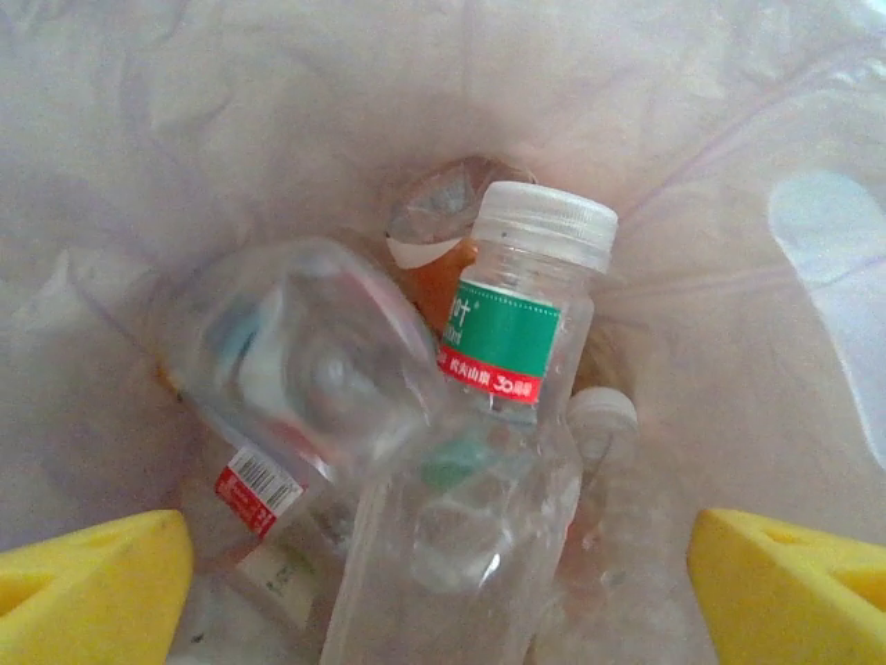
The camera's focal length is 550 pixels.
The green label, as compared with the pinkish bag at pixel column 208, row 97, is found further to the right in the image.
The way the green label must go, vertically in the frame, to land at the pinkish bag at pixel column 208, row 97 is up.
